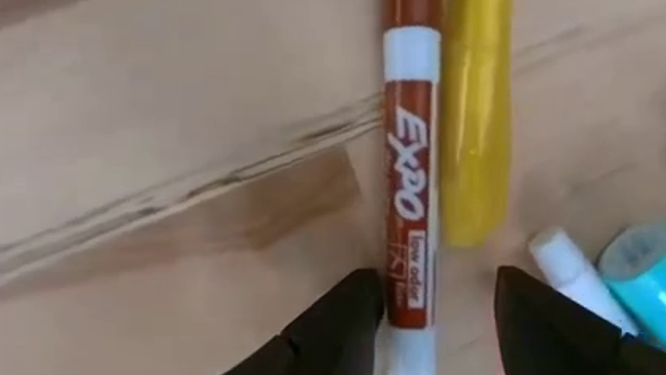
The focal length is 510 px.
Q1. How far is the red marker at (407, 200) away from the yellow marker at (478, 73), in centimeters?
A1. 2.8cm

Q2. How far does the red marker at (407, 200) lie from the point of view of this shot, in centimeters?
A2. 9.5cm

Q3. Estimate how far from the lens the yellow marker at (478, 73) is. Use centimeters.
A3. 9.6cm

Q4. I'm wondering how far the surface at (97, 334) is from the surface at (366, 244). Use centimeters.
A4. 5.3cm

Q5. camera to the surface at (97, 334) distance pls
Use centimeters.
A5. 9.9cm

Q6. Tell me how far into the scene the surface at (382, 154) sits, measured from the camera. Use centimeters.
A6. 9.9cm

